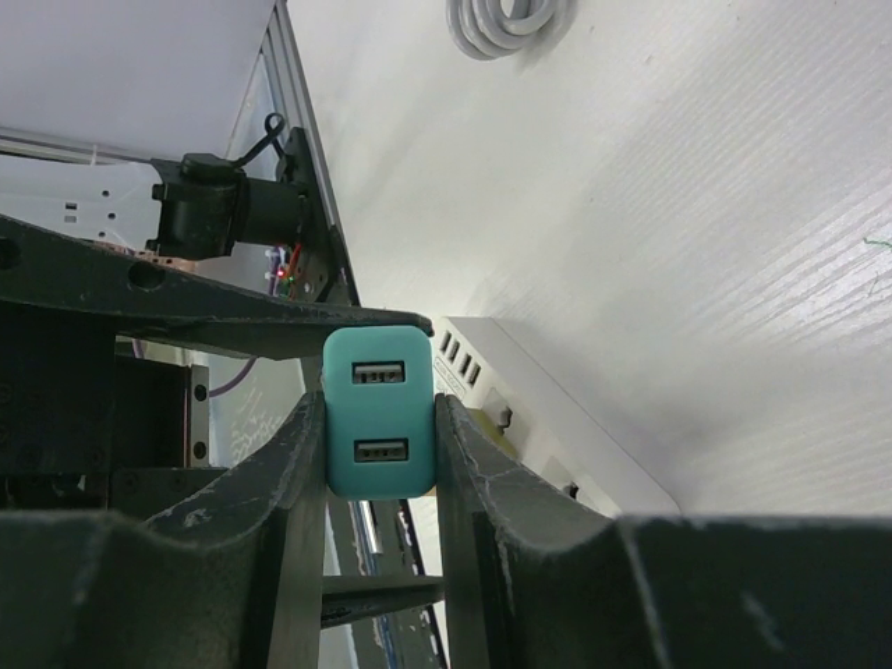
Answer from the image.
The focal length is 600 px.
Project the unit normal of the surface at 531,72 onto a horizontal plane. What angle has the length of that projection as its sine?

0°.

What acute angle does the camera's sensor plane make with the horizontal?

55°.

